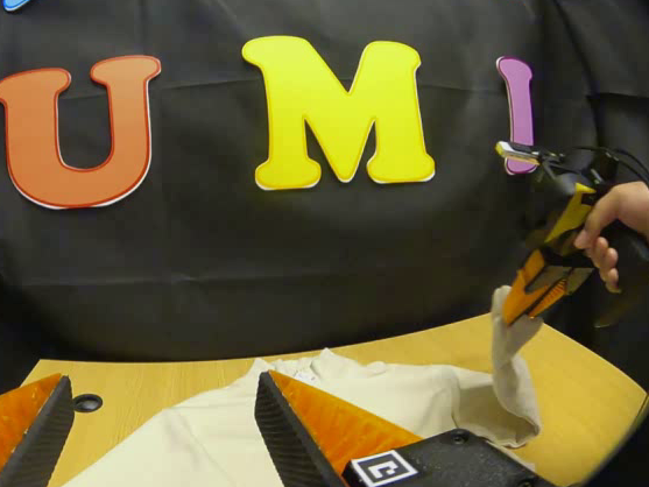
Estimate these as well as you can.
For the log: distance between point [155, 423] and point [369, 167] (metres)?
Around 0.562 m
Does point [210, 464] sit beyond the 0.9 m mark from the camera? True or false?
False
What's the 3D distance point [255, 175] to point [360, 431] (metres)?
Around 0.527 m
